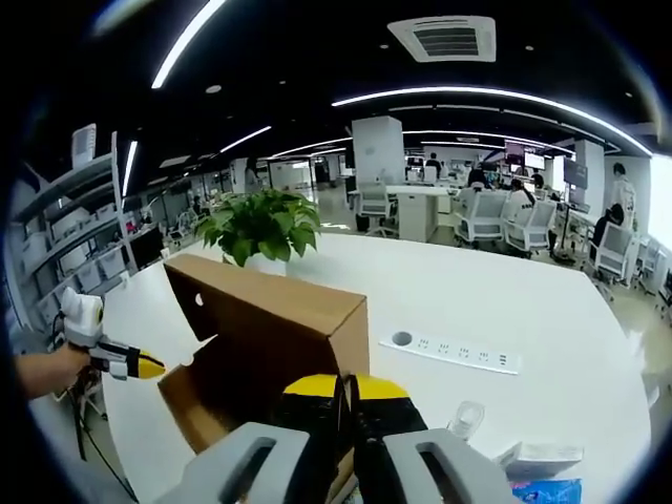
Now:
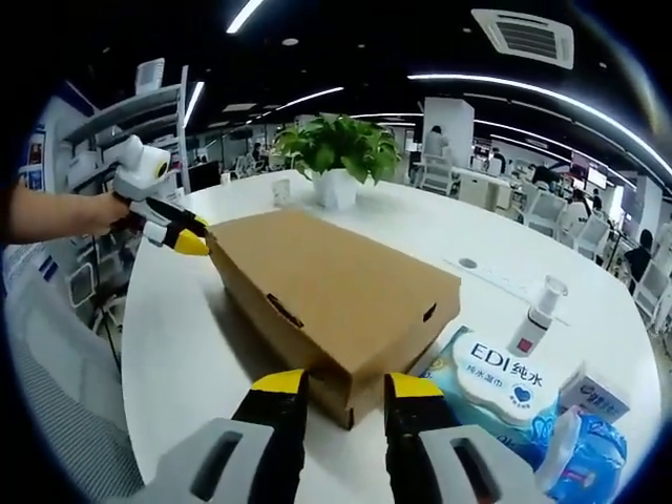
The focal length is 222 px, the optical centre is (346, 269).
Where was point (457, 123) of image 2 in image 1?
[386, 140]
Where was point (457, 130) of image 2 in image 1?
[387, 147]
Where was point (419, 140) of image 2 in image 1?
[352, 164]
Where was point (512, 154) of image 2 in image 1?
[446, 155]
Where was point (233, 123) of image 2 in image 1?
[171, 177]
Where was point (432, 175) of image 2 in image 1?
[368, 201]
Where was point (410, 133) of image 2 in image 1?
[342, 158]
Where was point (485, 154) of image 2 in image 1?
[419, 163]
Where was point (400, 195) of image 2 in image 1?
[333, 253]
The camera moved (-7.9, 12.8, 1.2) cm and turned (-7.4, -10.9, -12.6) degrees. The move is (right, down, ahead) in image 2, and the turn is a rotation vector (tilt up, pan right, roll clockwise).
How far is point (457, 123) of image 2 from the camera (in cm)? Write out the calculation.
Same point in image 1: (386, 140)
Lens distortion: too large to triangulate
Depth by eye: about 382.0 cm
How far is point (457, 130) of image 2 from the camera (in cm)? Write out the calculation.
Same point in image 1: (387, 147)
Lens distortion: too large to triangulate
Depth by eye: about 391.0 cm
